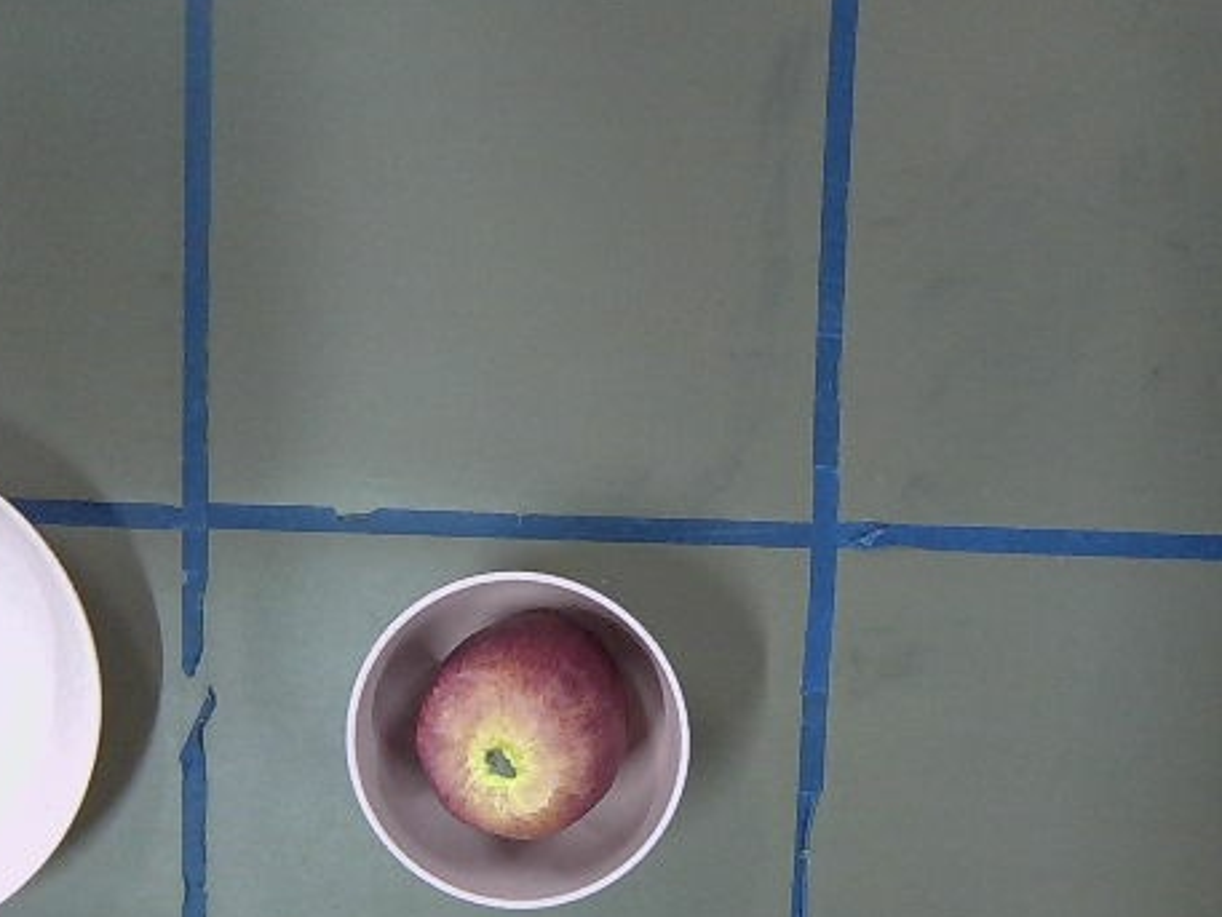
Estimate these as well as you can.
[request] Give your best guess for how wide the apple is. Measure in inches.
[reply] Approximately 3.0 inches.
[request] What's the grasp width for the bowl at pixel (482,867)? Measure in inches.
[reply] About 4.7 inches, judging by the image.
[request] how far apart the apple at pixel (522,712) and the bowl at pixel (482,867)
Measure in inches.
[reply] 2.8 inches
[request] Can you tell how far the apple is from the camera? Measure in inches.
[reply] Somewhere near 16.5 inches.
